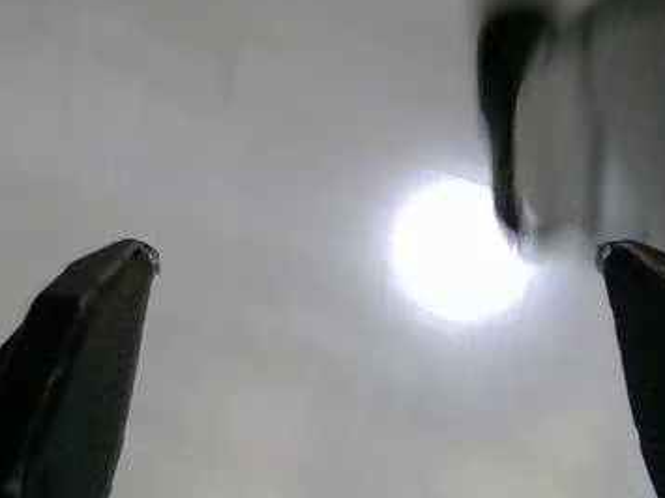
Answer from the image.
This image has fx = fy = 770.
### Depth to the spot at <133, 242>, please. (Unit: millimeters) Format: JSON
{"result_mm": 110}

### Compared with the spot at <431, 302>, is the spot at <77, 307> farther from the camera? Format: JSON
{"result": false}

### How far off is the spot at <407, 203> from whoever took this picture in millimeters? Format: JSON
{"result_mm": 624}

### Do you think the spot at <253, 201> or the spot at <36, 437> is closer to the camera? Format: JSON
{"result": "spot at <36, 437>"}

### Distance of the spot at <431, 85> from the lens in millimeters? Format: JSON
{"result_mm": 592}

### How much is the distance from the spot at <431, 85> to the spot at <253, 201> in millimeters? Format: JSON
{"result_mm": 173}

